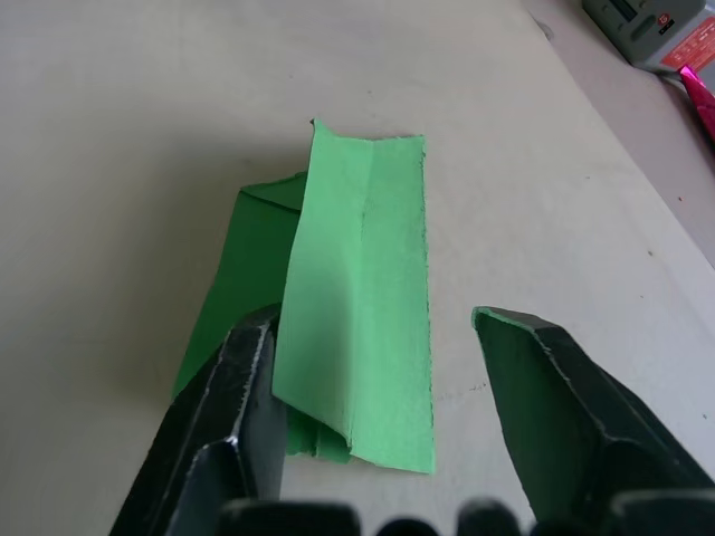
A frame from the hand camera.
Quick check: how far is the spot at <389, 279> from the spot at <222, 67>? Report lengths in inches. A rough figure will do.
They're about 4 inches apart.
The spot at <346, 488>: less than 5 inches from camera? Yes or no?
Yes.
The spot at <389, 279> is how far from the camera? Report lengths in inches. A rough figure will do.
That's 6 inches.
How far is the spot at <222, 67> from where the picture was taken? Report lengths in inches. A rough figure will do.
The depth is 7 inches.
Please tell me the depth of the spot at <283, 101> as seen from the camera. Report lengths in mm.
It's about 171 millimeters away.
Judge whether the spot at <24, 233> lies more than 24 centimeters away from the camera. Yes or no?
No.
